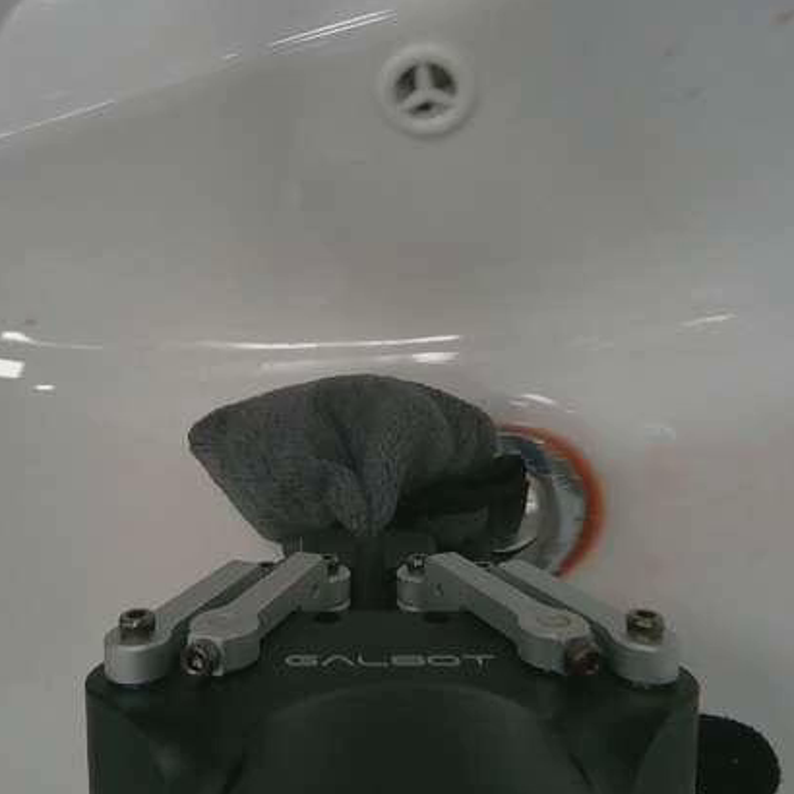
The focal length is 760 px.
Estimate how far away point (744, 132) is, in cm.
20.4
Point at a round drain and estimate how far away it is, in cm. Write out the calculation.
Location: (423, 80)
Endpoints: (378, 90), (473, 90)
Span in the image = 473 - 378 = 95 px
True span ≈ 2.7 cm
Distance = focal length × true span / span in the image = 760 × 2.7 / 95 = 21.6 cm
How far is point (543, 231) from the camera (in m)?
0.24
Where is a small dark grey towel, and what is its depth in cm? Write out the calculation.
Location: (320, 454)
Endpoints: (203, 462), (495, 449)
Span in the image = √((495 - 203)² + (462 - 449)²) = 292 px
True span ≈ 8.8 cm
Distance = focal length × true span / span in the image = 760 × 8.8 / 292 = 22.9 cm
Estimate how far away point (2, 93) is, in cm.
27.5
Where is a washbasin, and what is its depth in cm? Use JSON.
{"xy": [655, 231], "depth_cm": 22.8}
